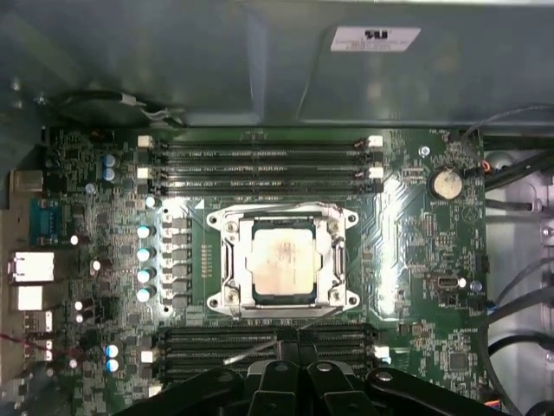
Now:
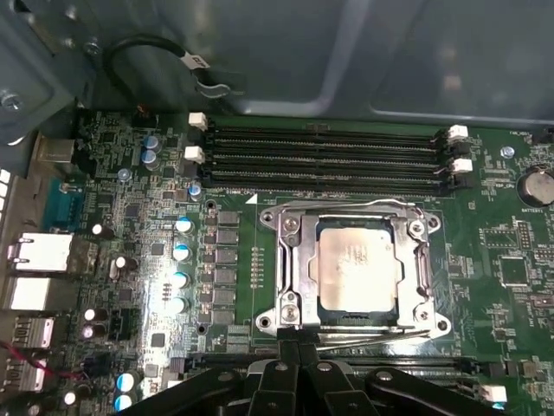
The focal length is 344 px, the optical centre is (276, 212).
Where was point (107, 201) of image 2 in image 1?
[80, 212]
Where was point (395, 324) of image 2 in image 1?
[313, 302]
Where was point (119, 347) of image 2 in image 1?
[105, 324]
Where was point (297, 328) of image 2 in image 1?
[237, 308]
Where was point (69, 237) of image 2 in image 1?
[52, 254]
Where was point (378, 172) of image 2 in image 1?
[306, 176]
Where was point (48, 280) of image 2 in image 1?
[41, 287]
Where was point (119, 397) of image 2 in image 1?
[109, 361]
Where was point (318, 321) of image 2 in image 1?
[253, 302]
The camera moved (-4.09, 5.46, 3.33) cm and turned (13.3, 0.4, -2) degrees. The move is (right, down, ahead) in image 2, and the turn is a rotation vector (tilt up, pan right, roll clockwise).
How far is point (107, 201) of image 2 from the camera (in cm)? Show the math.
Match in image 1: (80, 212)
Lens distortion: small
With the camera's turn undone = (80, 212) rotated by (-13.3, -0.4, 2) degrees = (71, 286)
Parallax in y = 286 - 201 = 85 px
Pixels from centre = 286 - 212 = 74 px
Depth = (focal length * move down - pixels from centre * move ahead) / parallax = (344 * 5.46 - 74 * 3.33) / 85 = (1878.24 - 246.42) / 85 = 1631.82 / 85 = 19.2 cm
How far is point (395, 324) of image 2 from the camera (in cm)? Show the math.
Match in image 1: (313, 302)
Lens distortion: small
With the camera's turn undone = (313, 302) rotated by (-13.3, -0.4, 2) degrees = (309, 396)
Parallax in x = 309 - 395 = -86 px
Pixels from centre = 309 - 276 = 33 px
Depth = (focal length * move right - pixels from centre * move ahead) / parallax = (344 * (-4.09) - 33 * 3.33) / (-86) = (-1406.96 - 109.89) / (-86) = -1516.85 / (-86) = 17.6 cm
